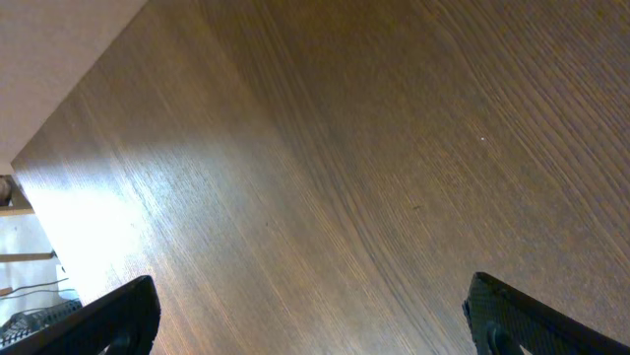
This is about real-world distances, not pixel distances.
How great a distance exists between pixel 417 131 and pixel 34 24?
408 millimetres

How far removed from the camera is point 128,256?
409mm

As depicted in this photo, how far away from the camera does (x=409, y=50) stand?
0.945ft

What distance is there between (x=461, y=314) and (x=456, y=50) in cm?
23.3

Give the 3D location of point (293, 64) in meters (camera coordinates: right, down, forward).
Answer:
(-0.023, -0.115, 0.323)

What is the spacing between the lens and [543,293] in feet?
0.865

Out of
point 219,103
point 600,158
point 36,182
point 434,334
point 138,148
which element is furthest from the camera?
point 36,182

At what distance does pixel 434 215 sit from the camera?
0.288m

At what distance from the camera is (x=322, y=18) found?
0.312 m

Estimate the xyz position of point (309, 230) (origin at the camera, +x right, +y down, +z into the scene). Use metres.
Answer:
(-0.007, 0.053, 0.327)

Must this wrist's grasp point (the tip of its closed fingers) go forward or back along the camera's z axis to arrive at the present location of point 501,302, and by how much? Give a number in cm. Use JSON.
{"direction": "back", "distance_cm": 1.7}

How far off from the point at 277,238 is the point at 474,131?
21.6cm

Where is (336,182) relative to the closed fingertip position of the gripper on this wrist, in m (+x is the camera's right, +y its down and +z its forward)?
(0.020, -0.029, 0.220)

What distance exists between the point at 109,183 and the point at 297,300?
287 mm

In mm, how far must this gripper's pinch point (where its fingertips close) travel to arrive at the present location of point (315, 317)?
259

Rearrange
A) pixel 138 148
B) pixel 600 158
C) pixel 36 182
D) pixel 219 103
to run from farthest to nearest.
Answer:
pixel 36 182 → pixel 138 148 → pixel 219 103 → pixel 600 158

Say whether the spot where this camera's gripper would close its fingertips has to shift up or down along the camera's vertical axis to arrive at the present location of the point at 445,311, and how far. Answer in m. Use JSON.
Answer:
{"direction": "down", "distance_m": 0.087}

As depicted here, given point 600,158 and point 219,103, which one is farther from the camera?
point 219,103

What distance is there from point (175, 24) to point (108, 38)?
0.321 feet

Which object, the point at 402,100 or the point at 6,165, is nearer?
the point at 402,100

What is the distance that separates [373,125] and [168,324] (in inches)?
13.54

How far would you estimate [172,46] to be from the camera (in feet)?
1.209

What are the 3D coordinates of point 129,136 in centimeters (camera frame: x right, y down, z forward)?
(-23.4, -5.2, 39.7)

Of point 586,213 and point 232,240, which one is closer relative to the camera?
point 586,213

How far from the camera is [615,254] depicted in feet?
0.812

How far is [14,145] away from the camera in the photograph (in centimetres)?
45.2

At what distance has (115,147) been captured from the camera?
40.5 cm
